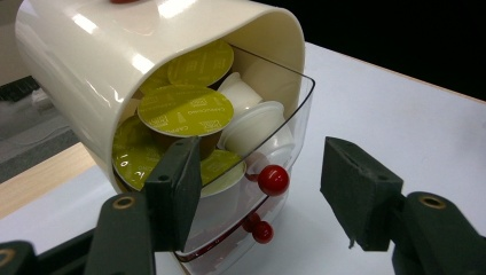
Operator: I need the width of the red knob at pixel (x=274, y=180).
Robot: Approximately 1.6cm
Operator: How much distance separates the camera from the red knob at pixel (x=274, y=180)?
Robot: Approximately 12.4cm
